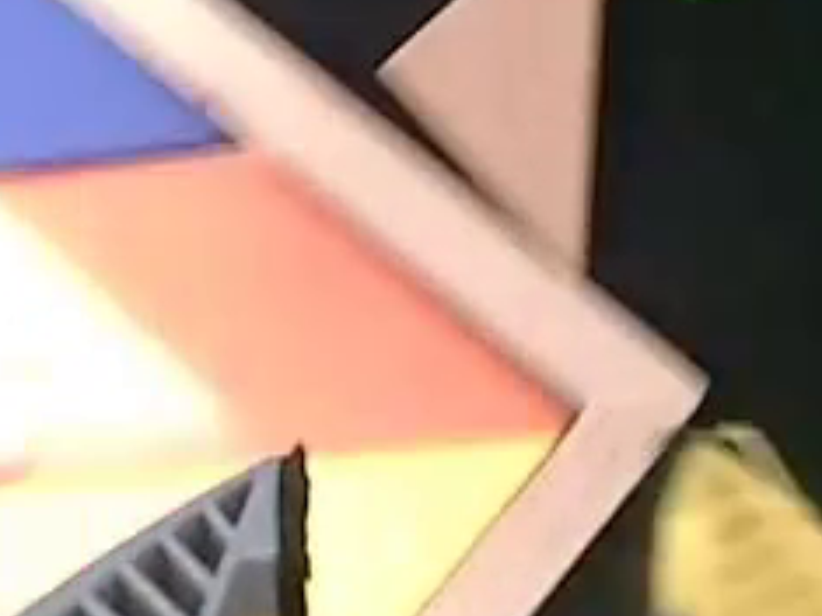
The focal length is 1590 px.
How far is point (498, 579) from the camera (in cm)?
18.0
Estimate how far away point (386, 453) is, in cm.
18.3
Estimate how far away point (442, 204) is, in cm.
18.7
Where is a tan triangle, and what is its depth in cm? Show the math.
Position in the image: (498, 75)
Endpoints: (391, 56), (600, 70)
Size in pixels = √((600 − 391)² + (70 − 56)²) = 209 px
True size ≈ 2.5 cm
Depth = focal length × true size ÷ size in pixels = 1590 × 2.5 ÷ 209 = 19.0 cm
